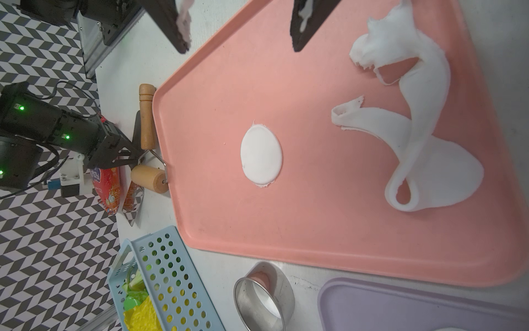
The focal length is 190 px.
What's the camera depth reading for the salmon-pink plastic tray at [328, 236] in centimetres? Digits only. 20
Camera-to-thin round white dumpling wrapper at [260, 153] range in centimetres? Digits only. 23
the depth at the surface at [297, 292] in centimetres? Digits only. 23
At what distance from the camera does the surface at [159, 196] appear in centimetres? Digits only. 41
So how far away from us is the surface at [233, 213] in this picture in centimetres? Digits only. 28
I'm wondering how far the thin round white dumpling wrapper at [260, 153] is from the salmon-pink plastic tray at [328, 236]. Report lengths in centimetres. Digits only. 12
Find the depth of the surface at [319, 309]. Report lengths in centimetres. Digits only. 20
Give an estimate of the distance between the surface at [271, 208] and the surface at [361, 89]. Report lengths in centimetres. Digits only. 16
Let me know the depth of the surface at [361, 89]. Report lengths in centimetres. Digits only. 16
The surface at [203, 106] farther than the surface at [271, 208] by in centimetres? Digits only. 5
